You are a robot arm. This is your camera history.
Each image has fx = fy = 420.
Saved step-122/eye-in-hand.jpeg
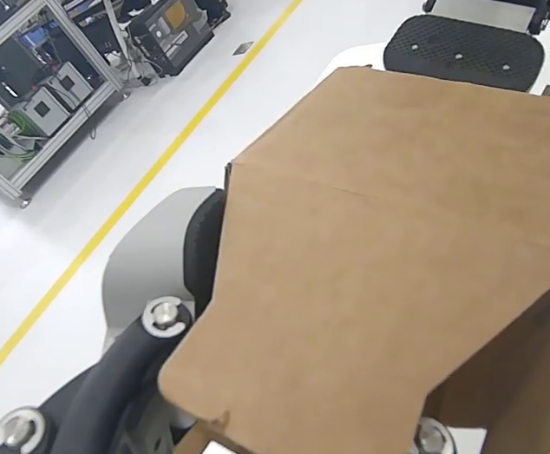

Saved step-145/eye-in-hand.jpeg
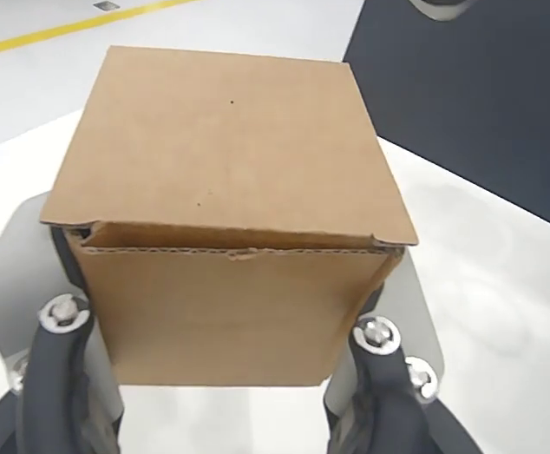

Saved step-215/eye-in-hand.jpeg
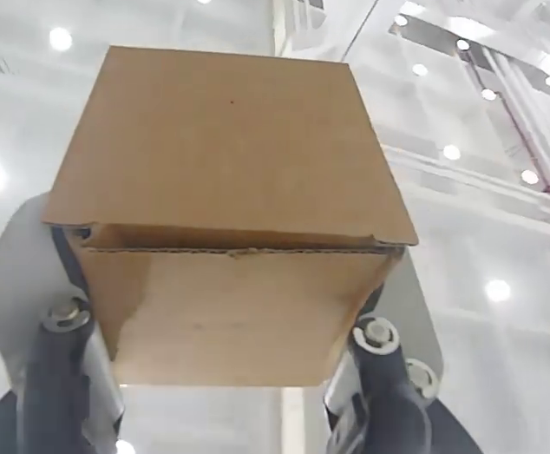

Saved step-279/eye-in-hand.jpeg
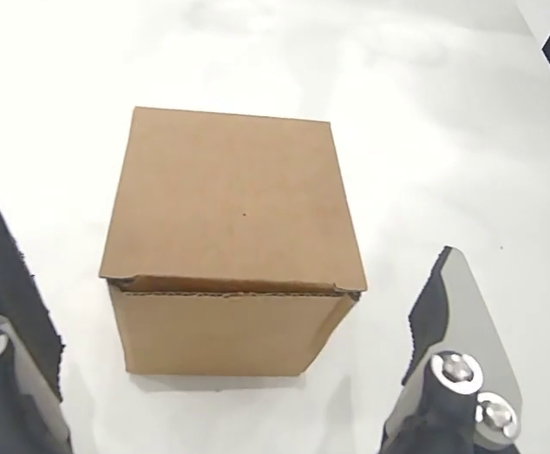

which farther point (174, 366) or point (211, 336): point (174, 366)
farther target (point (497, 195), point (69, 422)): point (497, 195)
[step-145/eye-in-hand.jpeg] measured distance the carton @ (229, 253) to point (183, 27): 2.50 meters
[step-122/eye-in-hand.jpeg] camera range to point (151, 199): 1.95 meters
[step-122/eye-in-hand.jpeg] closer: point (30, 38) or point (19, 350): point (19, 350)
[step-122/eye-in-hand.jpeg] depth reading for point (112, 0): 2.84 meters
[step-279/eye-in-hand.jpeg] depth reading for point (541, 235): 0.28 meters
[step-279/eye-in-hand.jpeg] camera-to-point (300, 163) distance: 0.15 meters
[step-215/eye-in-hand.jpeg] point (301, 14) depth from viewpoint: 8.68 meters
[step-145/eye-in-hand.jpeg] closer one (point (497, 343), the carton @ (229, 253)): the carton @ (229, 253)
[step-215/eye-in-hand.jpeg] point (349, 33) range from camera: 7.84 meters
